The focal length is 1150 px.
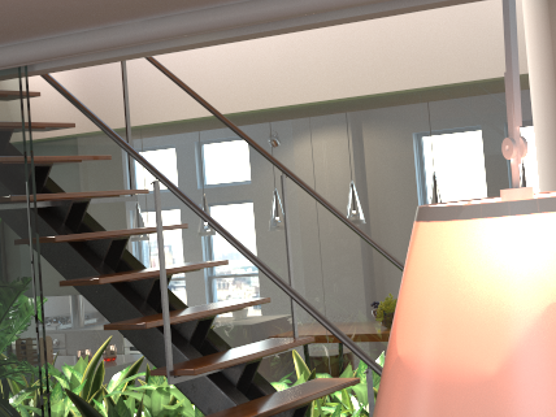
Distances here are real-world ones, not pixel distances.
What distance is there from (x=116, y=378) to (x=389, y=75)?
2.28 meters

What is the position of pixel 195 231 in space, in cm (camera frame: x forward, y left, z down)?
(689, 47, 13)

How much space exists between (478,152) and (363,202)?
2.42ft

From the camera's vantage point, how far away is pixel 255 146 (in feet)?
15.9

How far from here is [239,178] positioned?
22.0 ft

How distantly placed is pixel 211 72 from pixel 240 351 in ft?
8.20

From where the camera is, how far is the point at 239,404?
4280mm

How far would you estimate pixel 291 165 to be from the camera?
649 centimetres

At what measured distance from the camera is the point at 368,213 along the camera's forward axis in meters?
6.23

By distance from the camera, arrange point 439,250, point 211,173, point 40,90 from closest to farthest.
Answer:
1. point 439,250
2. point 211,173
3. point 40,90

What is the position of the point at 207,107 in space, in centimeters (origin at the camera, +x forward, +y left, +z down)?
(497, 30, -43)

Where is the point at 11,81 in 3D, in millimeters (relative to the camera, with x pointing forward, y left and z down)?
(4168, 925, -449)

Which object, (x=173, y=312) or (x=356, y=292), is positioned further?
(x=356, y=292)

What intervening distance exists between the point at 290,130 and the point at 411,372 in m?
5.34

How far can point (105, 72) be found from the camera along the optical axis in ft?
23.0

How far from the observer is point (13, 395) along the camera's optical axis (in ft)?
13.8

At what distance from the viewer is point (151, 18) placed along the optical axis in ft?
12.2

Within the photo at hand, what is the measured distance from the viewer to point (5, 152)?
4.20 meters

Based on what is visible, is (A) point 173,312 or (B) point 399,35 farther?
(B) point 399,35

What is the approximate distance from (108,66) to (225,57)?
85cm

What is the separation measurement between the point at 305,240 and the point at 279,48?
107cm

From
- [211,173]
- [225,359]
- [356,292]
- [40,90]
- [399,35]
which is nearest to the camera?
[225,359]

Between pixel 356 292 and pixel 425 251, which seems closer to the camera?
pixel 425 251
